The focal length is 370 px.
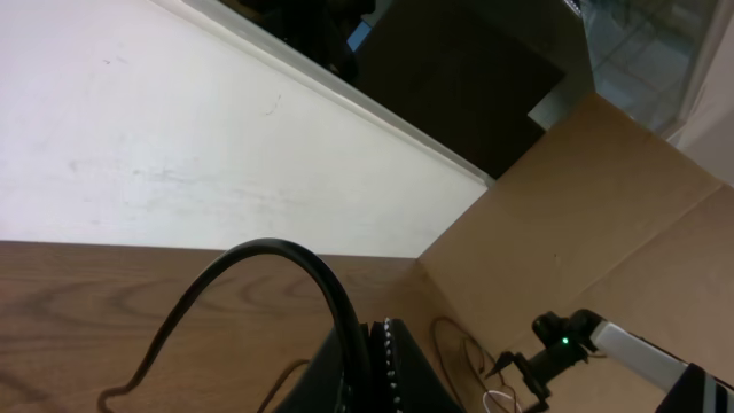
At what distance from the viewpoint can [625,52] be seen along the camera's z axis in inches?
126.22

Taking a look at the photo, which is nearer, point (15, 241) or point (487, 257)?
point (15, 241)

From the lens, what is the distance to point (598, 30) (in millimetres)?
3343

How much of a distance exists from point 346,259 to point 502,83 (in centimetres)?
64.1

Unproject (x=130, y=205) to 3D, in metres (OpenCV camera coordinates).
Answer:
(-0.340, -0.001, 0.524)

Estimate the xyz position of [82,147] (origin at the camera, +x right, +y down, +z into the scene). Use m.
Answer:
(-0.335, -0.069, 0.429)

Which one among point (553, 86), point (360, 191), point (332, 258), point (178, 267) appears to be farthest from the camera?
point (553, 86)

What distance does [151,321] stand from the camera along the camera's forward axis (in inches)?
20.13

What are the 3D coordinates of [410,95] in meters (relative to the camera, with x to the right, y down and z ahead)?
(0.092, -0.255, 0.856)

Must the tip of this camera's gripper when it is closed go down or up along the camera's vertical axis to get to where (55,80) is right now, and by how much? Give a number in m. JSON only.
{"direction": "up", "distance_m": 0.160}

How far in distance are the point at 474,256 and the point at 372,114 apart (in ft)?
2.425

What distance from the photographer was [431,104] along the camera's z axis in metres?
0.915

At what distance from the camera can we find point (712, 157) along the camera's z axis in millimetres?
2420

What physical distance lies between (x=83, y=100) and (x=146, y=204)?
0.182 meters

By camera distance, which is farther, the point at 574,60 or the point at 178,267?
the point at 574,60

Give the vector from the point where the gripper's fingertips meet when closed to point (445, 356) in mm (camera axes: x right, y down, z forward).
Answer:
(203, 364, 895)

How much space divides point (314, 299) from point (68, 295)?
1.411 ft

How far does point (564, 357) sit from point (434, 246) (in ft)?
1.927

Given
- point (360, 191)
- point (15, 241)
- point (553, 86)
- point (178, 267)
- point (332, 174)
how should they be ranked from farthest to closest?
point (553, 86) → point (360, 191) → point (332, 174) → point (178, 267) → point (15, 241)

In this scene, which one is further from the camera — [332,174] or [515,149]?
[515,149]

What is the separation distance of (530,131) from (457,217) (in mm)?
360

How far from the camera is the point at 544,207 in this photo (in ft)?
3.645

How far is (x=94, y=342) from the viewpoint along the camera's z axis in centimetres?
44.4

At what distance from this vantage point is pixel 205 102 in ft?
1.553

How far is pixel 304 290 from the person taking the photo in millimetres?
791

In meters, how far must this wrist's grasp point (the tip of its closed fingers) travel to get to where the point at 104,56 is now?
0.432

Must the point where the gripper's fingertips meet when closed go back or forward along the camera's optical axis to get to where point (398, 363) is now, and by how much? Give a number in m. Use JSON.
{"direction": "back", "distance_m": 0.025}
